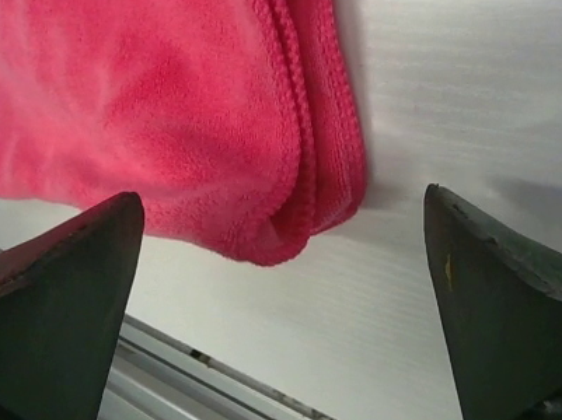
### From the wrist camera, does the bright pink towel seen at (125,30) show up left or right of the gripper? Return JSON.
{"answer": "left"}

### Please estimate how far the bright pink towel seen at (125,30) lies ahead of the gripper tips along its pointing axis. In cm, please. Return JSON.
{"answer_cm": 8.6}

